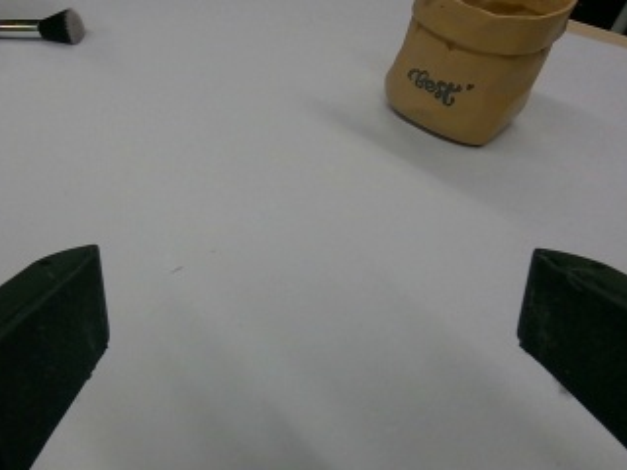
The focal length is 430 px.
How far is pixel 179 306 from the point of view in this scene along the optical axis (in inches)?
7.07

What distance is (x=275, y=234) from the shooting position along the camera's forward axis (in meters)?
0.21

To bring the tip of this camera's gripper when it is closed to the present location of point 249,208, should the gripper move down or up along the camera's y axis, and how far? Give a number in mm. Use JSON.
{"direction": "up", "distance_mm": 20}

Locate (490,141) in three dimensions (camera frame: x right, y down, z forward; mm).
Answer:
(108, -57, 272)

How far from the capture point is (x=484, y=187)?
24.3cm

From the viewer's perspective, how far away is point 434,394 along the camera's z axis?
16.4cm

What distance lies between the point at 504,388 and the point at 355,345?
5.7 centimetres

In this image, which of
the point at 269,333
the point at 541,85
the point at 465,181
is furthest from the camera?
the point at 541,85

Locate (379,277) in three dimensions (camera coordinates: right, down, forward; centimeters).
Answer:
(2.9, 1.9, 19.8)

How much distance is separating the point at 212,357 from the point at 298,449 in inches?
1.86

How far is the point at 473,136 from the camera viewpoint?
0.845 feet

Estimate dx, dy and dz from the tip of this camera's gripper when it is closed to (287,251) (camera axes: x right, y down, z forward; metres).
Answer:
(-0.012, 0.002, 0.091)

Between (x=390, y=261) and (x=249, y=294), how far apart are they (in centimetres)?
6.8

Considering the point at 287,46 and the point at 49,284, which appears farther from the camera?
the point at 287,46

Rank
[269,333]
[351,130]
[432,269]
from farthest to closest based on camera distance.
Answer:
[351,130] → [432,269] → [269,333]

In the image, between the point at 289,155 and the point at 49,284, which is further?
the point at 289,155

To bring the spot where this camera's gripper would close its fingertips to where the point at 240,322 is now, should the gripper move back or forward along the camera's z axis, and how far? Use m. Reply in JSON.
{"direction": "forward", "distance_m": 0.065}

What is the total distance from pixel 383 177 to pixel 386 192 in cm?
1.3

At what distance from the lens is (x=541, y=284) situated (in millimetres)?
87

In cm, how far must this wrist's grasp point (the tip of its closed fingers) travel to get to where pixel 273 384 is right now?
7.1

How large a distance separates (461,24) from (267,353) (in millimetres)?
186

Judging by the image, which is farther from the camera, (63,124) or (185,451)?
(63,124)

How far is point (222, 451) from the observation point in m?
0.14

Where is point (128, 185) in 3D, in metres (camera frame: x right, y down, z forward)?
(-0.102, -0.028, 0.227)

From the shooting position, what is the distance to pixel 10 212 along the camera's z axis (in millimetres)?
207

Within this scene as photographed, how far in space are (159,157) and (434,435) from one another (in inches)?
7.78

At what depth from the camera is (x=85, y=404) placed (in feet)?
0.49
